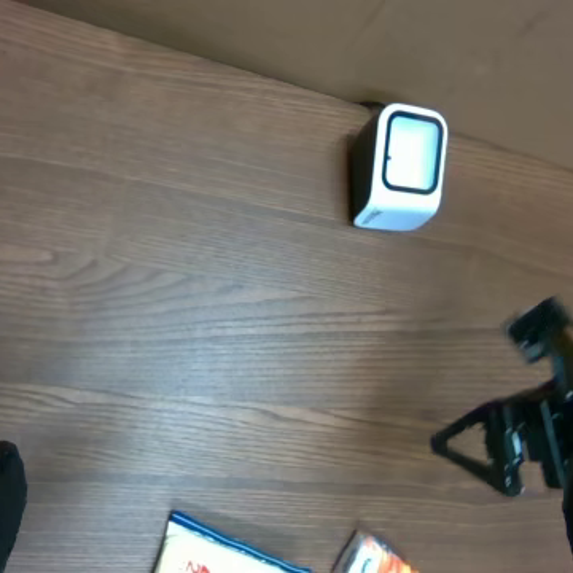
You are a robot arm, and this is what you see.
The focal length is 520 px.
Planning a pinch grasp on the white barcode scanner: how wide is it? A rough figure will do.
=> From the image, the width of the white barcode scanner is estimated at 103 millimetres.
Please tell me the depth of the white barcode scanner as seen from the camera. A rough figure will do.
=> The picture puts the white barcode scanner at a depth of 554 millimetres.
